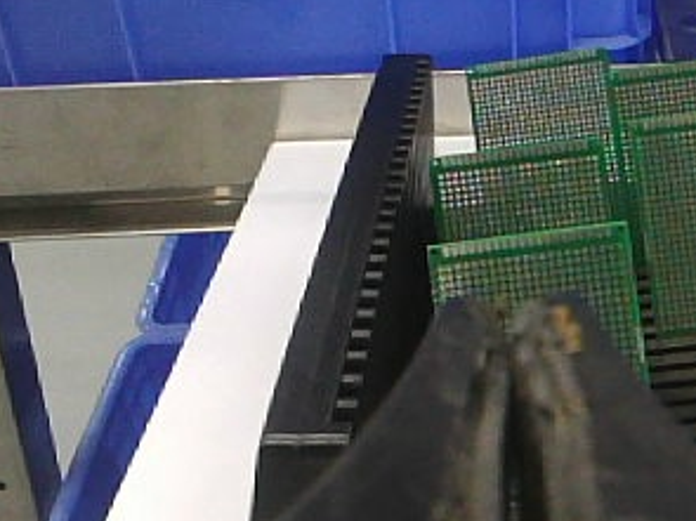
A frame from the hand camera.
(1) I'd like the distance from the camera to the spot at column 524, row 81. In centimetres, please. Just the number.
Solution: 44.8
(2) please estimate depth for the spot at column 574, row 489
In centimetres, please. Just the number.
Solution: 8.0
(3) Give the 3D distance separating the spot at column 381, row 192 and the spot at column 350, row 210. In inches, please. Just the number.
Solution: 0.6
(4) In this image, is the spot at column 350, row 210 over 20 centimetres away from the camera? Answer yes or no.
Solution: Yes
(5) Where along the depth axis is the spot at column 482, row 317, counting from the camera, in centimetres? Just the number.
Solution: 11.0
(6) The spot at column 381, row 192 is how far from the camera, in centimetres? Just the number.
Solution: 35.4
